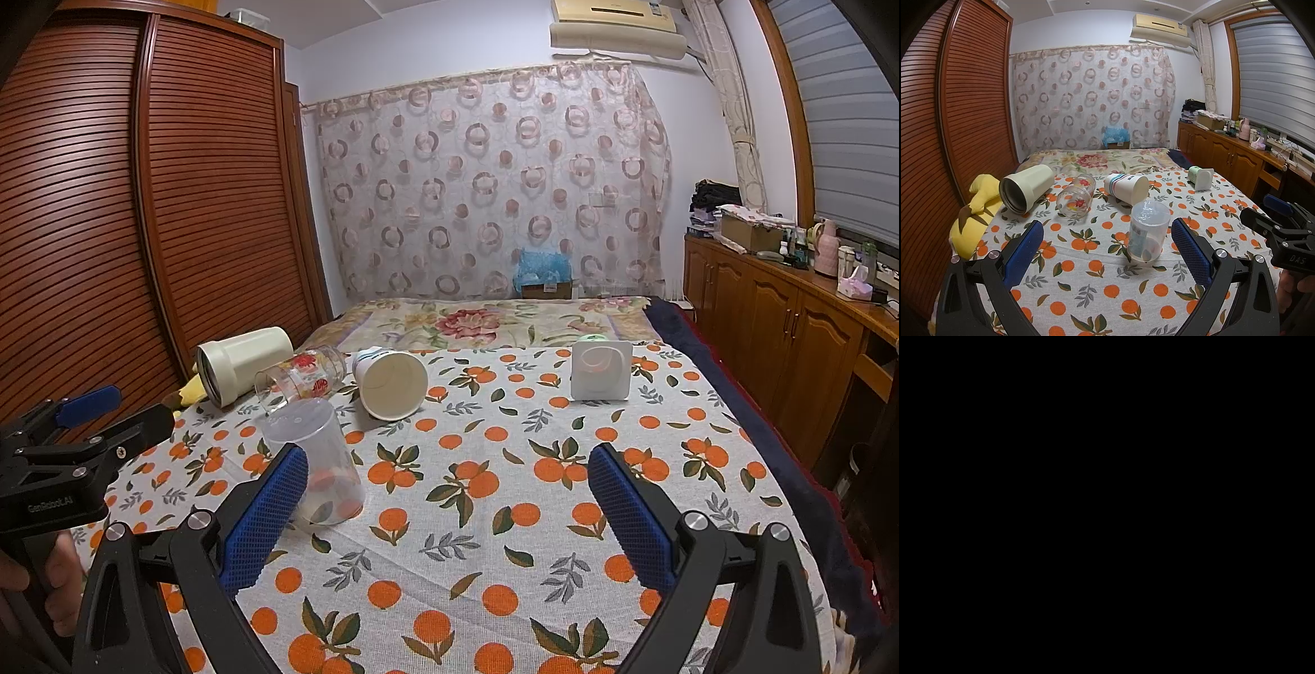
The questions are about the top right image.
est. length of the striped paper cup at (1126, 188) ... 10.3 cm
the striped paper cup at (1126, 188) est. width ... 6.2 cm
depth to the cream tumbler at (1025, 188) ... 29.2 cm
